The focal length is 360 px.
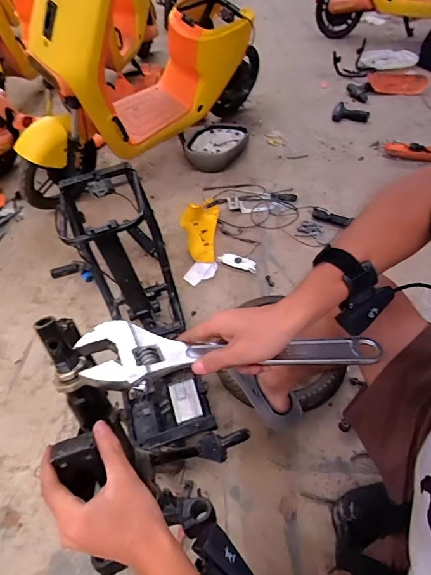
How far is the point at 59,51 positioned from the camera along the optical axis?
3.734 feet

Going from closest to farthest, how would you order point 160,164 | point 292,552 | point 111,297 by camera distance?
point 292,552 < point 111,297 < point 160,164

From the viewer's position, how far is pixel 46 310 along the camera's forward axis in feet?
4.108

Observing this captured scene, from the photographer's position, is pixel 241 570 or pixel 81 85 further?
pixel 81 85

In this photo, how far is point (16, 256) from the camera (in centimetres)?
146.6

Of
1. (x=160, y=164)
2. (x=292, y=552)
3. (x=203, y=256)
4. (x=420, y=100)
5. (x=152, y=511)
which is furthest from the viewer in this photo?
(x=420, y=100)

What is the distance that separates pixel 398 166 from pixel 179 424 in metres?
1.625

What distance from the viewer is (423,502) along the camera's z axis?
1.225 ft

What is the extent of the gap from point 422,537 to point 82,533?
32.9 centimetres

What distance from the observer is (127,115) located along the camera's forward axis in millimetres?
1647

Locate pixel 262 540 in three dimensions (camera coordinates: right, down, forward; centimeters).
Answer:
(10.3, 54.9, 77.5)

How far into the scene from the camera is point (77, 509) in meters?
0.312

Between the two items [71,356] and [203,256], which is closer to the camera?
[71,356]

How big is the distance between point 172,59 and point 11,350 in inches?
55.09

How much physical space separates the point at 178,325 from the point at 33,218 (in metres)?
0.985

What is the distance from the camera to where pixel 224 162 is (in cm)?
181.4

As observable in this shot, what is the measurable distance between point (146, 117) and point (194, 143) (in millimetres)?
279

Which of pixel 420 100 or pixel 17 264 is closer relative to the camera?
pixel 17 264

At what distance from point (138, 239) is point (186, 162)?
67.9cm

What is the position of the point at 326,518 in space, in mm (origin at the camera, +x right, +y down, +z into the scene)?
(240, 498, 769)

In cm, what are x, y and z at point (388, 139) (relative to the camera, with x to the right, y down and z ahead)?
(92.5, -78.6, 190.4)

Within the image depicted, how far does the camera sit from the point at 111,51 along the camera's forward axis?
90.79 inches

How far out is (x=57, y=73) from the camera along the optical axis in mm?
1166
